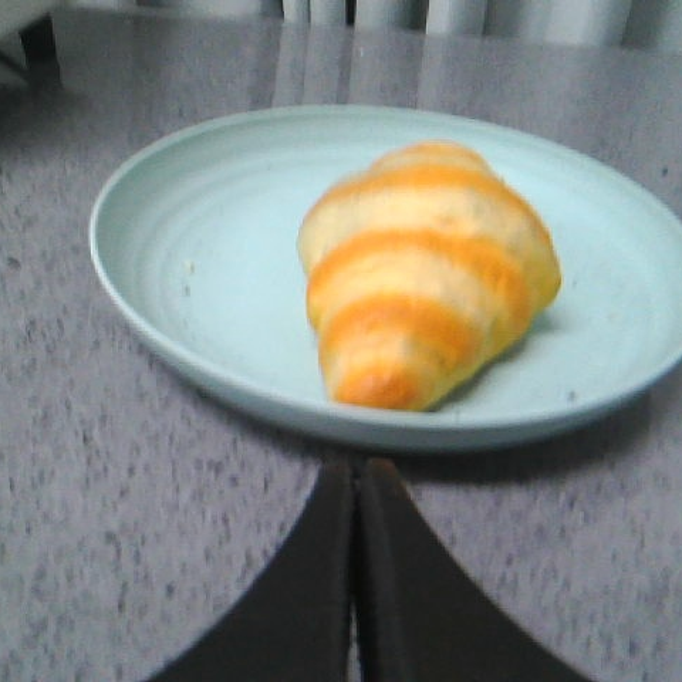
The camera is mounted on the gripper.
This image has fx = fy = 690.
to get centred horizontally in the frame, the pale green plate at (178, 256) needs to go right.
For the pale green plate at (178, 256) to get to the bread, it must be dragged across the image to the right.
